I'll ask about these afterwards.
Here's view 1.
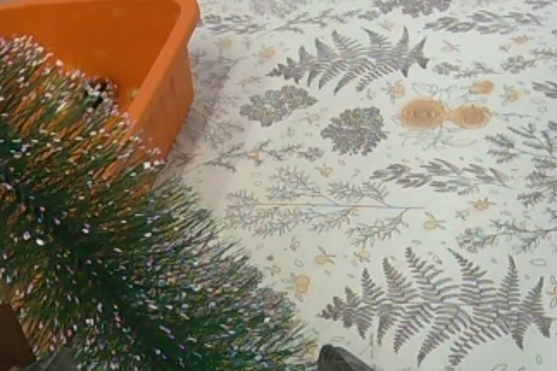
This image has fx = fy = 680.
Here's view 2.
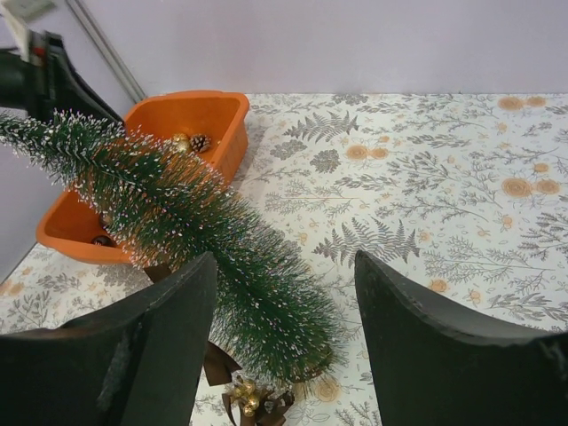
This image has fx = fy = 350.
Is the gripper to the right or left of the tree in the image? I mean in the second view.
Right.

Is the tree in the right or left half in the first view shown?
Left.

